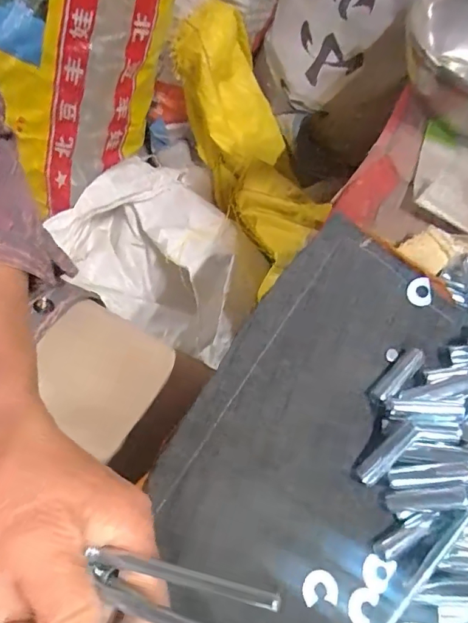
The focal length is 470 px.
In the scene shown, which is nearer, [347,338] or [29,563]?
[29,563]

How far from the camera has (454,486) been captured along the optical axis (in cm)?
25.2

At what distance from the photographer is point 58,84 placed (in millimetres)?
654

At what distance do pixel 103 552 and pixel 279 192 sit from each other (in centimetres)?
57.5

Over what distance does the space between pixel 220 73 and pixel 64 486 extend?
0.810 meters

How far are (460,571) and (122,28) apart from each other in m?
0.725

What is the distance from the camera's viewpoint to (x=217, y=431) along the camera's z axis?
0.269 meters

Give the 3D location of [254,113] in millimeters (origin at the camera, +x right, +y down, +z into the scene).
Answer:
(39, -365, 870)

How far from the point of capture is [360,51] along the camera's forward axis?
79.8 centimetres

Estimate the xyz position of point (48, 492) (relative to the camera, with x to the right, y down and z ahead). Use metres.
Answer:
(-0.075, 0.074, 0.192)

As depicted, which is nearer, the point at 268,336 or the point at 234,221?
the point at 268,336

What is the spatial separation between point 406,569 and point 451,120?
338 mm

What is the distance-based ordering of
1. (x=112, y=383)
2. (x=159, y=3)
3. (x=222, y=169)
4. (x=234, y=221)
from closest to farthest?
(x=112, y=383)
(x=159, y=3)
(x=234, y=221)
(x=222, y=169)

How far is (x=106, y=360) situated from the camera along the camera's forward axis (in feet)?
1.233

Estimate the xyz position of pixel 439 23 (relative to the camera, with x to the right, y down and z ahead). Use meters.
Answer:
(0.185, -0.260, 0.425)

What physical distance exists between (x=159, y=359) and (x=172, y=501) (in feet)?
0.481

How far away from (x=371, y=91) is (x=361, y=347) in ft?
2.302

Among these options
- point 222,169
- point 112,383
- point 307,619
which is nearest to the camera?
point 307,619

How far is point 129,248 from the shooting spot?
0.781m

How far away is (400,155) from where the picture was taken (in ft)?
1.315

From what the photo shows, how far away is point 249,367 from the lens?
0.925 ft

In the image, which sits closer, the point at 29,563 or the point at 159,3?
the point at 29,563

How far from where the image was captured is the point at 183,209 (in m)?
0.749
